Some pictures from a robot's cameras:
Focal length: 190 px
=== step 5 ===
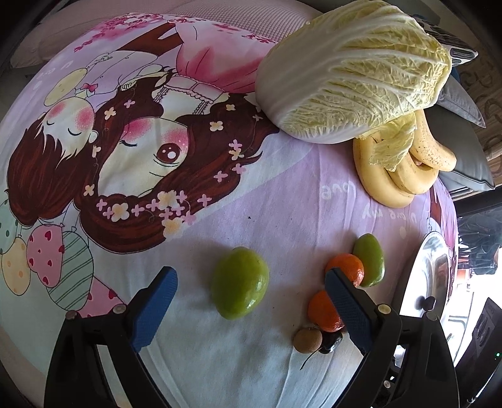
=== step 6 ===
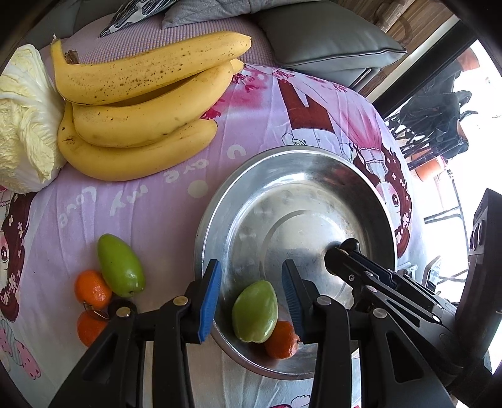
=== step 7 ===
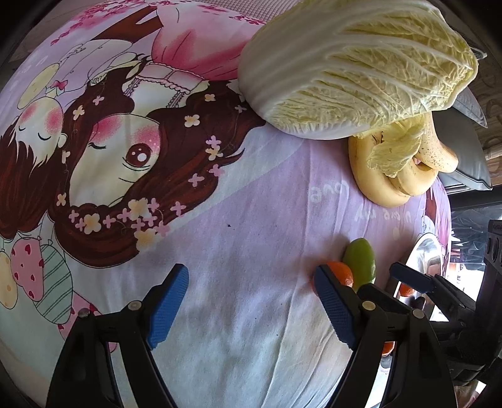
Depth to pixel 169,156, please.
14.5 centimetres
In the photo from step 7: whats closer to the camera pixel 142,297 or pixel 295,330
pixel 142,297
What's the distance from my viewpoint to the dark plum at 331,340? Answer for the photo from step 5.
14.3 centimetres
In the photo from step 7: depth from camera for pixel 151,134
13.7 centimetres
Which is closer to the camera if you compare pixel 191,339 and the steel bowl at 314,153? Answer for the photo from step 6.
pixel 191,339
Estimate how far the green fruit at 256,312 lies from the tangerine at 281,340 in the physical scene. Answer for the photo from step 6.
3.9 centimetres
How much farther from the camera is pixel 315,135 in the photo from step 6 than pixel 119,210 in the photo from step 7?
11.4 centimetres
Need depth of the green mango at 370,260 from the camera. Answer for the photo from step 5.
16.1 centimetres
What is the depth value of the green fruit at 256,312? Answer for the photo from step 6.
13.6 centimetres
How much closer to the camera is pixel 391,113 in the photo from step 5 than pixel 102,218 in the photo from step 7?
3.1 centimetres
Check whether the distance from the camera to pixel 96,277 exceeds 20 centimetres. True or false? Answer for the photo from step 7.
false
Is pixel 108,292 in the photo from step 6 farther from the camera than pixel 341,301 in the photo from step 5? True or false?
true
